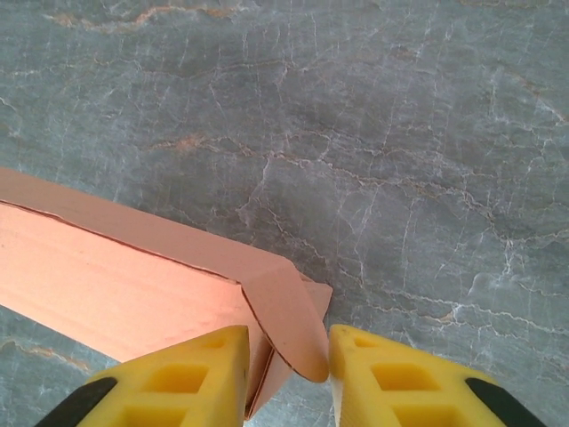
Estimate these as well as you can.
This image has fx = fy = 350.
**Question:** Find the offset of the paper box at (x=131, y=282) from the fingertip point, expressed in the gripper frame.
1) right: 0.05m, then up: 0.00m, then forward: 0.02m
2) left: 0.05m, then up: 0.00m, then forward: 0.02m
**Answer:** 2

